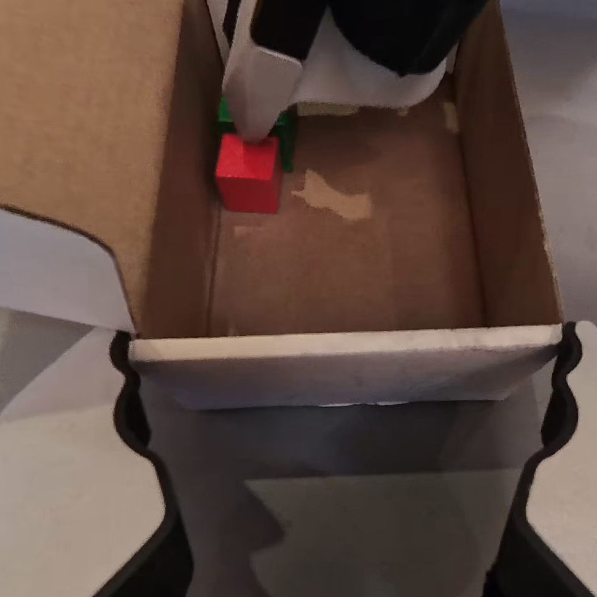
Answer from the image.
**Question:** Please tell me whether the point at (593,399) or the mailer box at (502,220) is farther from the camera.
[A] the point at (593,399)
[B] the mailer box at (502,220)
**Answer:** B

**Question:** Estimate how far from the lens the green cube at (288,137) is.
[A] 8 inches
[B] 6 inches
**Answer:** A

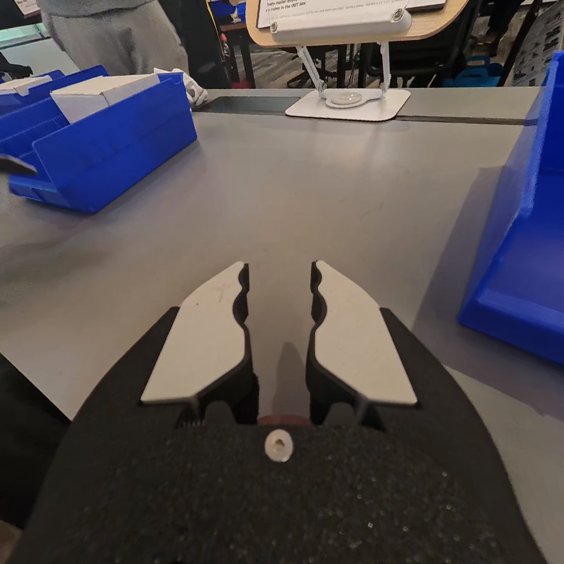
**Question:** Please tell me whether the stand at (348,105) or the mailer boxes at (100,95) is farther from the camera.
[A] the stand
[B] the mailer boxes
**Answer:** A

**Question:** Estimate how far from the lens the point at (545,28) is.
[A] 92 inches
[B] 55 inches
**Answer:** B

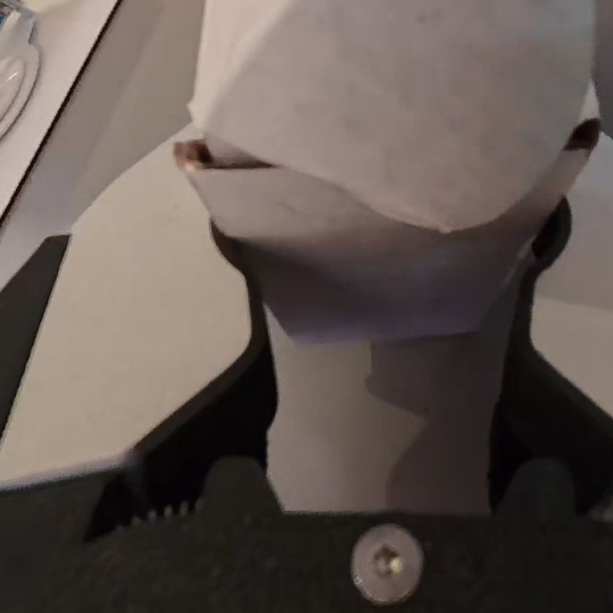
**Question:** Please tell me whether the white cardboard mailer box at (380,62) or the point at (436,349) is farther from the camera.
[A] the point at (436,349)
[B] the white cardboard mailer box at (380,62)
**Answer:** A

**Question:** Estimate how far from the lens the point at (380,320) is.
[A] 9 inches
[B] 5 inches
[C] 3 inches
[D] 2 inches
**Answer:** B

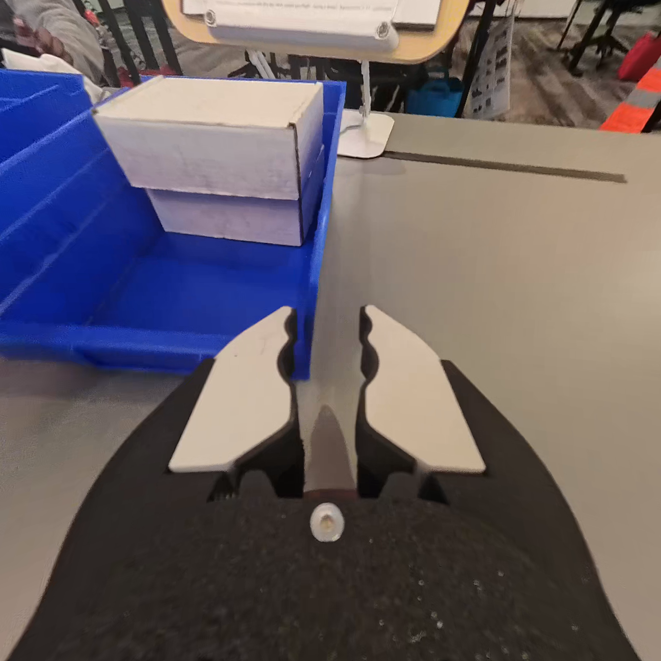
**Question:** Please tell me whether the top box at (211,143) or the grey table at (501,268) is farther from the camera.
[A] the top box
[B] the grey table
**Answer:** B

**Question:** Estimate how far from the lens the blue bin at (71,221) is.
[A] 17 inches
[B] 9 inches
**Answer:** B

